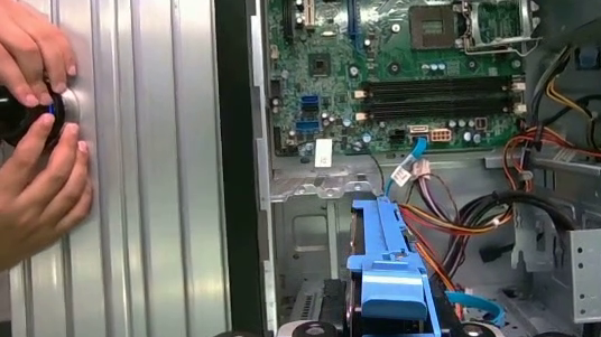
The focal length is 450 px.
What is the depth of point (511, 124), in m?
0.430
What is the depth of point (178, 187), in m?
0.442
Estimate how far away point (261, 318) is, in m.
0.270
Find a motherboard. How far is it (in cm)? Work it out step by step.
Location: (399, 21)
Edges: (268, 30), (531, 22)
Apparent span = sqrt((531 - 268)**2 + (30 - 22)**2) = 263 px
Physical span ~ 24.6 cm
Distance = focal length * physical span / apparent span = 450 * 24.6 / 263 = 42.1 cm
